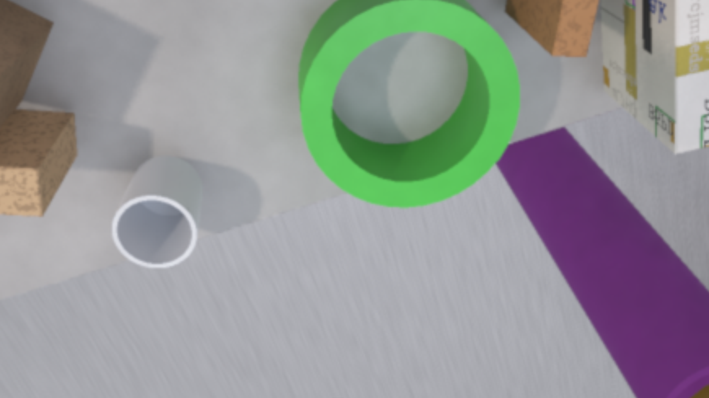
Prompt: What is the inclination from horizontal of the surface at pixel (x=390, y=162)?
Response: 90°.

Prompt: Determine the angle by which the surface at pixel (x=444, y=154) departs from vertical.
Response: 0°.

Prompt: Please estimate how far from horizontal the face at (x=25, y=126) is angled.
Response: 90°.

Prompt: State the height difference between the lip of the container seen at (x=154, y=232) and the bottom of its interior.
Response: 4.9cm.

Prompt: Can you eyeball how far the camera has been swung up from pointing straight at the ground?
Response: 28°.

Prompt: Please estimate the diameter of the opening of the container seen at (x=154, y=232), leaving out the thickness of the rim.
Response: 3.7cm.

